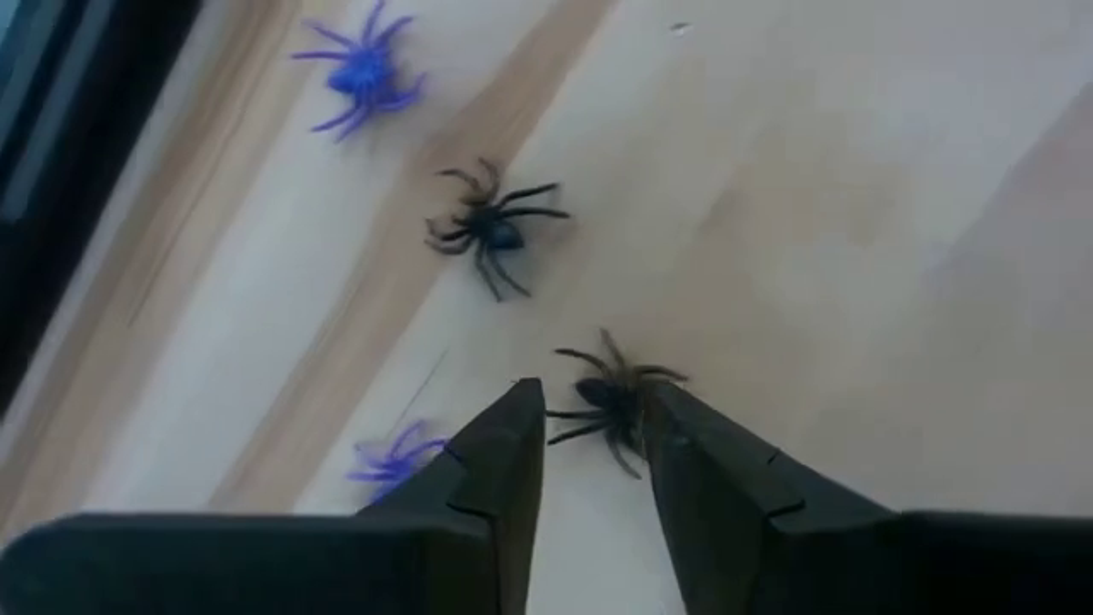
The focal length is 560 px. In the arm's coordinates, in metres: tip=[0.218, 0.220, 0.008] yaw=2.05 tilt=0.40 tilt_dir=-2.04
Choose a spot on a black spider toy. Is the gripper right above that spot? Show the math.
Black spider toy: pixel (608, 398)
Spot straight below the gripper: (613, 394)
Error right in the image ≈ 0.000 m
Error up in the image ≈ -0.001 m
Image right, in the arm's axes = (cos(yaw), sin(yaw)) = (cos(2.05), sin(2.05)) = (-0.461, 0.887)
Image up, in the arm's axes = (-sin(yaw), cos(yaw)) = (-0.887, -0.461)
Move = error right × image right + error up × image up = 0.000 × (-0.461, 0.887) + (-0.001) × (-0.887, -0.461) = (0.001, 0.000) m
Target = tip + move = (0.218, 0.220) + (0.001, 0.000) = (0.219, 0.220) m
Distance to move = √(0.001² + 0.000²) = 0.001 m
Lined up (within 0.02 m)? 0.001 < 0.02, so yes
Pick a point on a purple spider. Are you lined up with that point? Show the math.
Purple spider: pixel (357, 72)
Spot straight below the gripper: (613, 394)
Error right in the image ≈ -0.062 m
Error up in the image ≈ 0.077 m
Image right, in the arm's axes = (cos(yaw), sin(yaw)) = (cos(2.05), sin(2.05)) = (-0.461, 0.887)
Image up, in the arm's axes = (-sin(yaw), cos(yaw)) = (-0.887, -0.461)
Move = error right × image right + error up × image up = -0.062 × (-0.461, 0.887) + 0.077 × (-0.887, -0.461) = (-0.040, -0.090) m
Target = tip + move = (0.218, 0.220) + (-0.040, -0.090) = (0.178, 0.130) m
Distance to move = √((-0.040)² + (-0.090)²) = 0.098 m
Lined up (within 0.02 m)? 0.098 ≥ 0.02, so no
